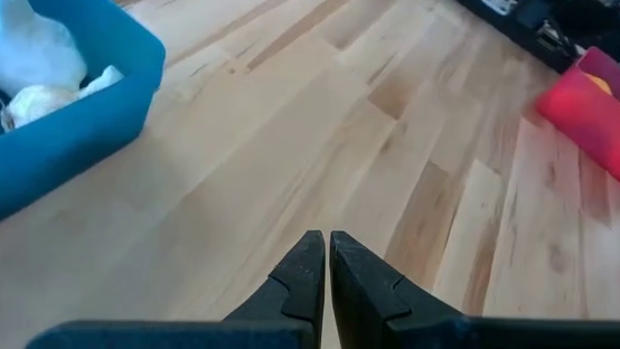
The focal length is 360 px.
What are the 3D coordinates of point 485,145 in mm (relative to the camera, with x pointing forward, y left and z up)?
(405, -192, 31)

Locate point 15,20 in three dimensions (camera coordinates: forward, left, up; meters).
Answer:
(0.190, 0.159, 0.083)

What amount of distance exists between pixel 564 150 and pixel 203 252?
0.471 m

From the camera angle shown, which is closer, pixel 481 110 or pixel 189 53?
pixel 189 53

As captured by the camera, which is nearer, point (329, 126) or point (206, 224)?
point (206, 224)

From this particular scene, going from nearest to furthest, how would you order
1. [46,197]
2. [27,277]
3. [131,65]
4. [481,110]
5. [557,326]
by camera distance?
[557,326]
[27,277]
[46,197]
[131,65]
[481,110]

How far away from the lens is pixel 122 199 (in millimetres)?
216

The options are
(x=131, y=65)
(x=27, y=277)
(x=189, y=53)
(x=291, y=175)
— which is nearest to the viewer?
(x=27, y=277)

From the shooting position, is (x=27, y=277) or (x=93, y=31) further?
(x=93, y=31)

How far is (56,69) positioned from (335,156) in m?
0.203

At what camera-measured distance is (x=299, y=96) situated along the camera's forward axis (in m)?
0.331

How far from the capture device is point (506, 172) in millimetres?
392

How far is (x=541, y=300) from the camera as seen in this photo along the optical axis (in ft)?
1.003

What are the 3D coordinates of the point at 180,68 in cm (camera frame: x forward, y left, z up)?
(29.4, 10.6, 8.6)

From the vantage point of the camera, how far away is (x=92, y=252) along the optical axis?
0.193m

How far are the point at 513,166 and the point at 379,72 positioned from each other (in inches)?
7.03

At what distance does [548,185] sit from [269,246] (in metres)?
0.343

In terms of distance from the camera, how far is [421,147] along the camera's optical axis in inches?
14.14

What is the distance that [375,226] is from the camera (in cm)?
28.2

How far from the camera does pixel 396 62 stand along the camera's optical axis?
17.02 inches

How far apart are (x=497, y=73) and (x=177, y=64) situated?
17.17 inches

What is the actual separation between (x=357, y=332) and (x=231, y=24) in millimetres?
341

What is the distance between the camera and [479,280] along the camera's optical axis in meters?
0.292
